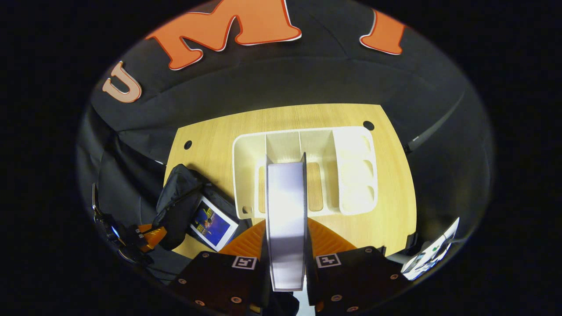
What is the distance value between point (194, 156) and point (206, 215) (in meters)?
0.32

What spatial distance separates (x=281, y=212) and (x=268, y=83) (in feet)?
1.45

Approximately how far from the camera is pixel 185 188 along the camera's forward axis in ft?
1.40

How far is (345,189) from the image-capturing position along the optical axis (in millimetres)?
303

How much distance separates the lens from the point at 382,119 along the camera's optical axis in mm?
496

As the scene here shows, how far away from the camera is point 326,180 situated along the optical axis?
1.400 ft

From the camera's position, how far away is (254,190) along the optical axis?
45.6 centimetres

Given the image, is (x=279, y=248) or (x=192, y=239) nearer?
(x=279, y=248)

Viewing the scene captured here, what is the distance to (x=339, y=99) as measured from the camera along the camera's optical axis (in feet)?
1.63

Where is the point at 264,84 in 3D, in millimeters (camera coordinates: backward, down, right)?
(-396, -287, -58)

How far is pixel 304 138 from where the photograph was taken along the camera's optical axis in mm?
349

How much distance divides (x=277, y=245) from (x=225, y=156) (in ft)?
1.64

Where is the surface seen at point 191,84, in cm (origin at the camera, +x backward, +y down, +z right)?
(-33.2, -29.2, -30.2)

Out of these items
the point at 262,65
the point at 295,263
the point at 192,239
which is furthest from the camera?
the point at 192,239

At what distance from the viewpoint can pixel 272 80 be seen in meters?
0.38

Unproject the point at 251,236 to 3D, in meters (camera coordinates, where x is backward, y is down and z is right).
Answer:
(-0.108, 0.076, -0.027)

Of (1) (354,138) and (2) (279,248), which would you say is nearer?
(2) (279,248)

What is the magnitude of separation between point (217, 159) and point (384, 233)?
727mm

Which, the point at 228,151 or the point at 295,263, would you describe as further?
the point at 228,151

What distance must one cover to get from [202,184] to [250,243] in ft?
1.33

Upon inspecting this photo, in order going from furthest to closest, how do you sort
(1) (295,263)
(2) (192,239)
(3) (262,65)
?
(2) (192,239)
(3) (262,65)
(1) (295,263)

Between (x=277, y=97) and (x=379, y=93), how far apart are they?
413 mm

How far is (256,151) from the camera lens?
42.0 cm
